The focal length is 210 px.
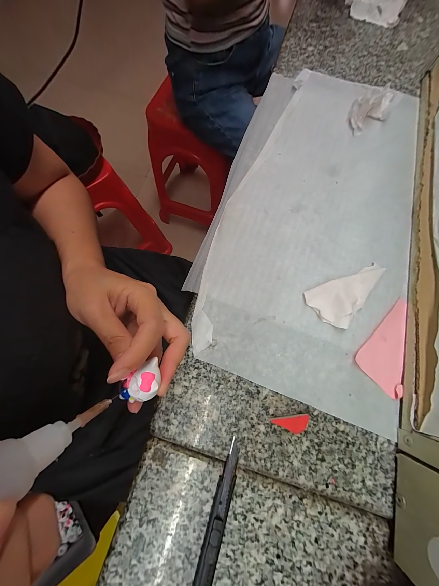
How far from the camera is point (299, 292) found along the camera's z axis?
24.7cm

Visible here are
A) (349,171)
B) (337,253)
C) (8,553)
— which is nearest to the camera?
(8,553)

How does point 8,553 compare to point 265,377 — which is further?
point 265,377

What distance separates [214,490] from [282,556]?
0.255 ft

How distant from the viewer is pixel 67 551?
642 mm

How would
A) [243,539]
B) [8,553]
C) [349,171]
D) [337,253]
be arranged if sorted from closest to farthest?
[8,553] → [243,539] → [337,253] → [349,171]

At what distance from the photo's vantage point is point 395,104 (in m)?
0.325

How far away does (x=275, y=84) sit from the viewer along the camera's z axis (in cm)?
36.7

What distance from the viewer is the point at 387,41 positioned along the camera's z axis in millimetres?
407

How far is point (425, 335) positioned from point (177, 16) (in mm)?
757

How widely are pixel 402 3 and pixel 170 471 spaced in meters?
0.884

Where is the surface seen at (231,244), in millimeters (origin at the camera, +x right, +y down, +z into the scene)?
(15, -61, 264)

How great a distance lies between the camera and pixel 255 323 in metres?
0.235

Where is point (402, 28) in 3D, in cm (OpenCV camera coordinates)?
(37.2, -53.7, 42.5)

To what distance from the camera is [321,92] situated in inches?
14.32

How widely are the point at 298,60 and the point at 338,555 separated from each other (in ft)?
2.268

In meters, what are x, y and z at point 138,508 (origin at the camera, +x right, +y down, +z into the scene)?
(-0.076, 0.200, 0.195)

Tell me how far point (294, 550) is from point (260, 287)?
24.5cm

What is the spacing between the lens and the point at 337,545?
188mm

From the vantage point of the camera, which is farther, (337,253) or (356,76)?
(356,76)

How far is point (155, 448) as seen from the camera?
20.9 cm

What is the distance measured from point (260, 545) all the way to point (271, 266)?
0.881 ft

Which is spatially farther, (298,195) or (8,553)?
(298,195)
